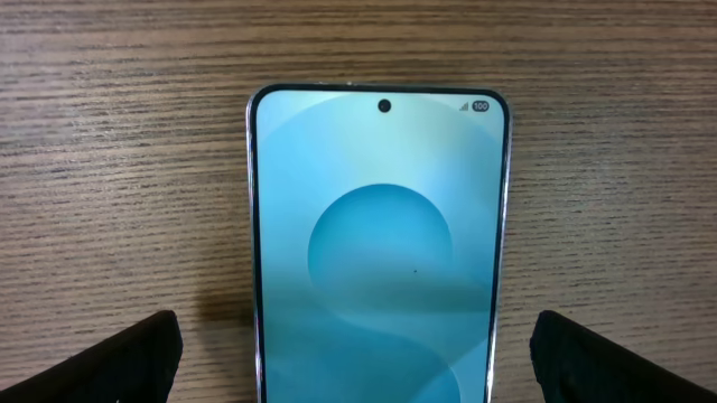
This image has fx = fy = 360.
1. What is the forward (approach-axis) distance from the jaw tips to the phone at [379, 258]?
Around 1.5 cm.
